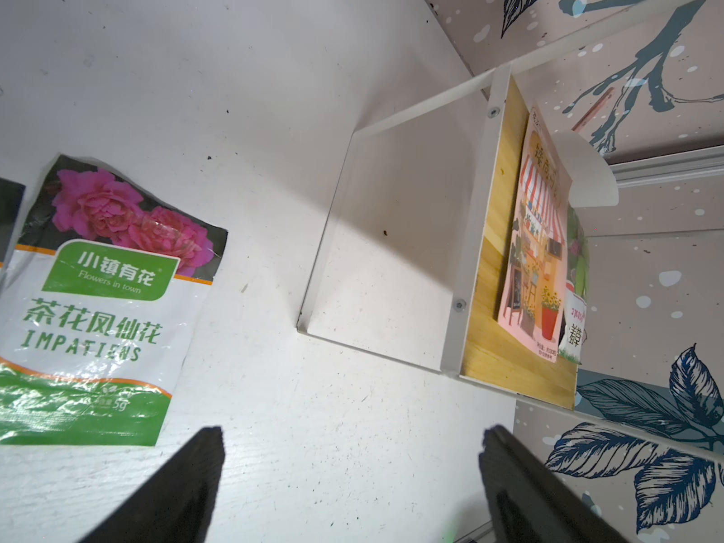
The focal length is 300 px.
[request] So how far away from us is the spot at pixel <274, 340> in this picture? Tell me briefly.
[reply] Roughly 10.5 inches.
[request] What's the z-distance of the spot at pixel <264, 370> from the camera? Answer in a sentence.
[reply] The camera is 10.2 inches from the spot at pixel <264, 370>.
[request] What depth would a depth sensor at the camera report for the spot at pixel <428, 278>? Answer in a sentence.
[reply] It's 17.2 inches away.
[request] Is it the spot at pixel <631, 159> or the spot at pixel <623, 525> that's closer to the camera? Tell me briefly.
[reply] Going with the spot at pixel <623, 525>.
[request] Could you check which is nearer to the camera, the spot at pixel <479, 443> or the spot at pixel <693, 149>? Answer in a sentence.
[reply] Pretty sure it's the spot at pixel <479, 443>.
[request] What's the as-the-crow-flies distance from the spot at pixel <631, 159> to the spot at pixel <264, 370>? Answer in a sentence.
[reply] That's roughly 36.5 inches.
